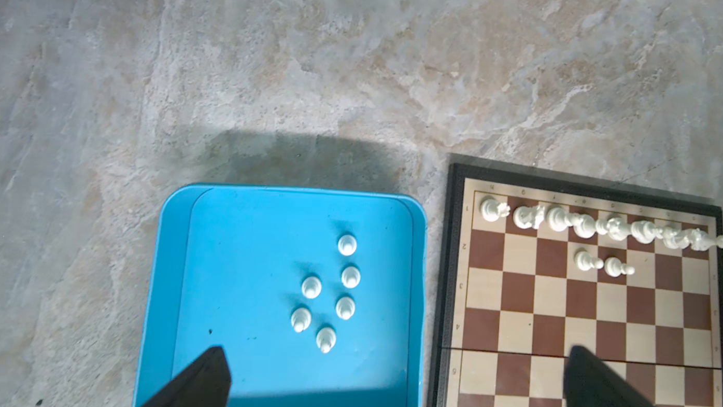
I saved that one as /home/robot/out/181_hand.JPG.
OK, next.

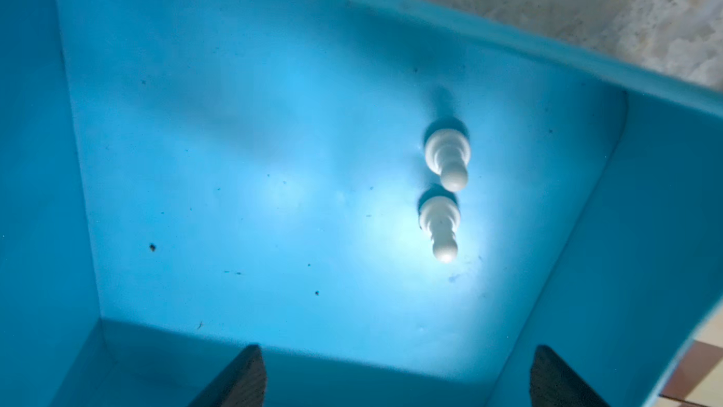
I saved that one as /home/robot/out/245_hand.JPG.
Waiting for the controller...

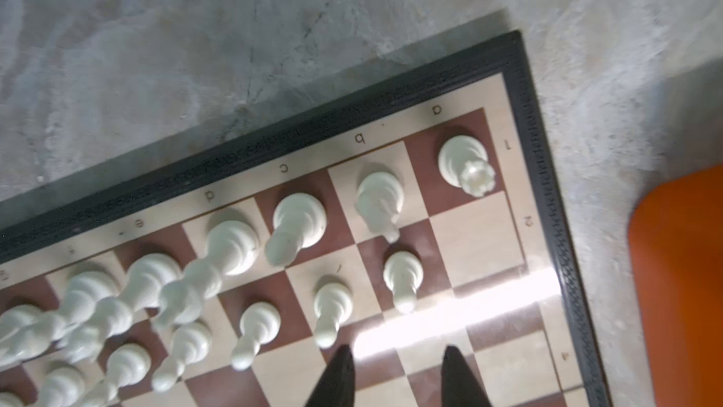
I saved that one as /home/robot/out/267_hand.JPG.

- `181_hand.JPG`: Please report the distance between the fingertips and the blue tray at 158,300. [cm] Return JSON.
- {"result_cm": 21.3}
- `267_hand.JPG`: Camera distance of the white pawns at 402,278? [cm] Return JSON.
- {"result_cm": 13.5}
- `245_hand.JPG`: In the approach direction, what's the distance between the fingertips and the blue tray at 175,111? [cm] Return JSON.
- {"result_cm": 5.3}
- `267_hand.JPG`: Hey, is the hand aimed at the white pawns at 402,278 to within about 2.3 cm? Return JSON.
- {"result": true}
